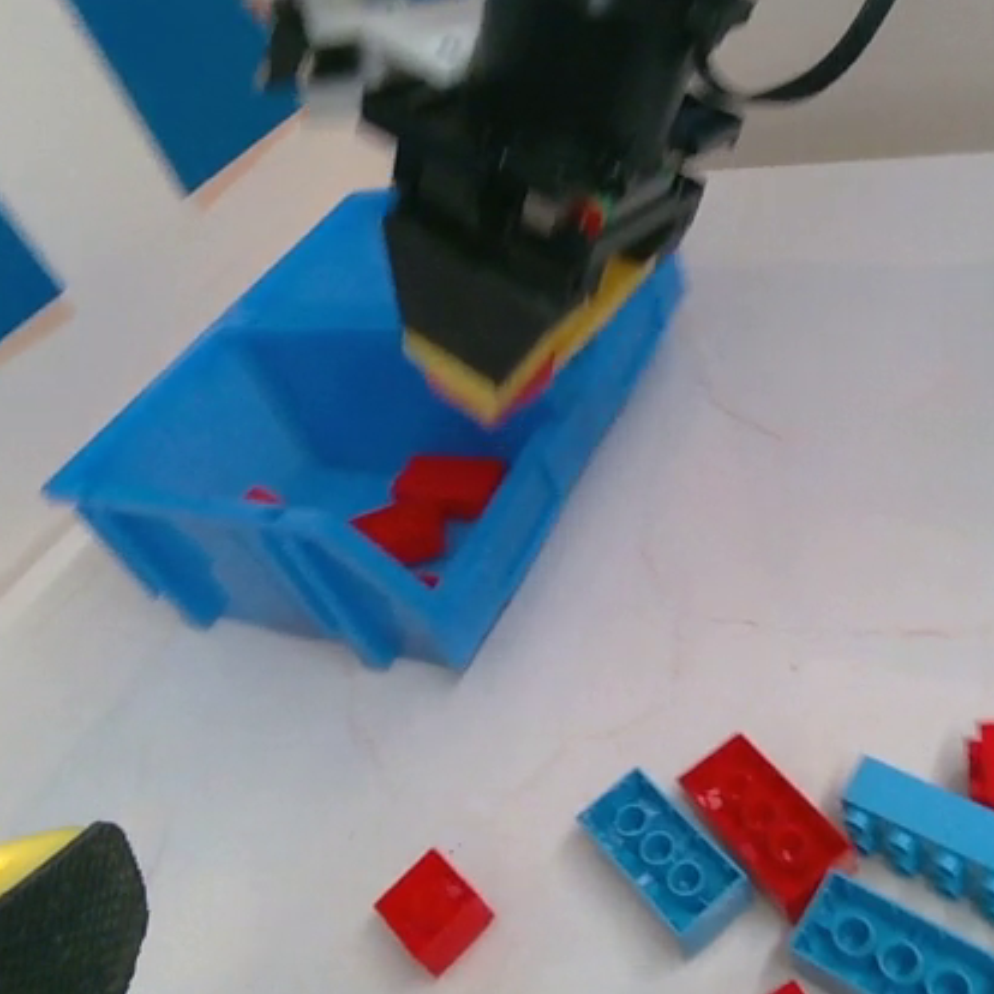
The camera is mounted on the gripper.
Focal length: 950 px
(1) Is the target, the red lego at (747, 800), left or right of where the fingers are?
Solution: right
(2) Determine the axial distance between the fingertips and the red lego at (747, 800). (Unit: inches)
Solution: 7.9in
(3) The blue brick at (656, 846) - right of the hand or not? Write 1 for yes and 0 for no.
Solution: 1
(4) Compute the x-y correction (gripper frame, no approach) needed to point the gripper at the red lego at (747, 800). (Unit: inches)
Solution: 2.3in right; 6.8in down
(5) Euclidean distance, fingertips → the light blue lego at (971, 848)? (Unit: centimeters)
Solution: 25.5cm
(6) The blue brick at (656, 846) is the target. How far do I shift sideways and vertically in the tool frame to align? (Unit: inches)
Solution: 1.0in right; 7.5in down
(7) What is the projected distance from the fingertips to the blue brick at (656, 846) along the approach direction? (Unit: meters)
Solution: 0.196m
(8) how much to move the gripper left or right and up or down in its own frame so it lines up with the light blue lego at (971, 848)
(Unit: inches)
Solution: 4.9in right; 6.1in down
